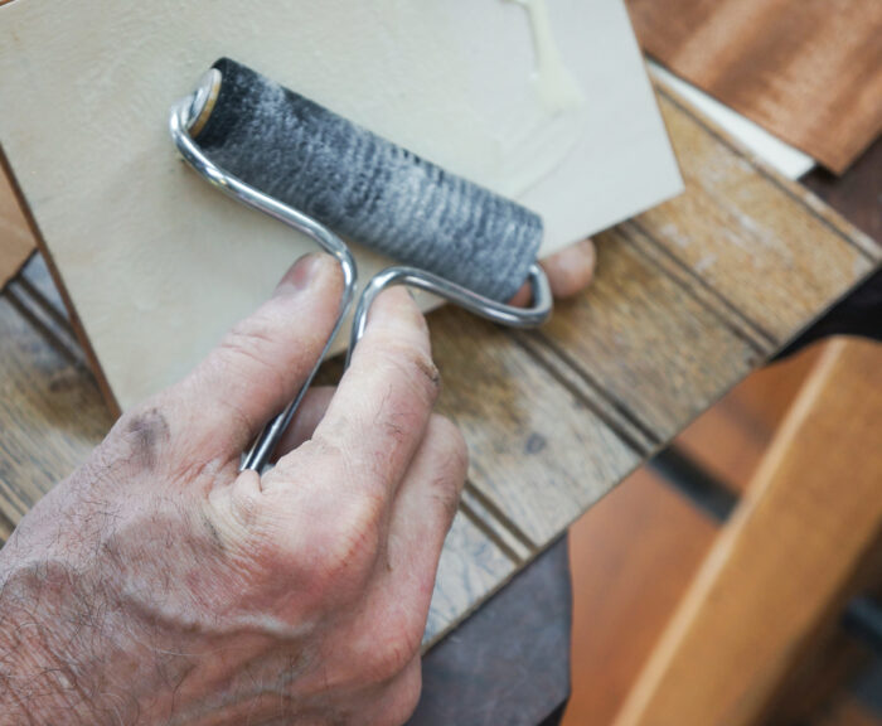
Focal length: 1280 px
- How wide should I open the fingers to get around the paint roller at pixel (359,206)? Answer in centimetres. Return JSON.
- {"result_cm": 11.5}
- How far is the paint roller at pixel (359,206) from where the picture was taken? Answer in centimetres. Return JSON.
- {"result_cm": 34.5}
